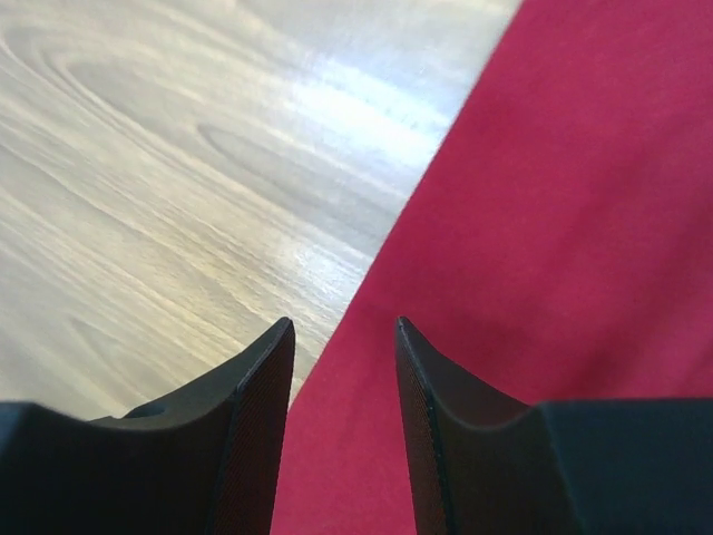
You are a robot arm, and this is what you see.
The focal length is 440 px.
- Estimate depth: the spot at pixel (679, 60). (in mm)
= 135
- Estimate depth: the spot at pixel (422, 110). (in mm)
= 174
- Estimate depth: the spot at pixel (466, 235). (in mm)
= 170
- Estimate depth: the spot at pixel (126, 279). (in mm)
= 251
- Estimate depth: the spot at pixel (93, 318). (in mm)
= 268
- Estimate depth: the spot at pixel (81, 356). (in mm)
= 278
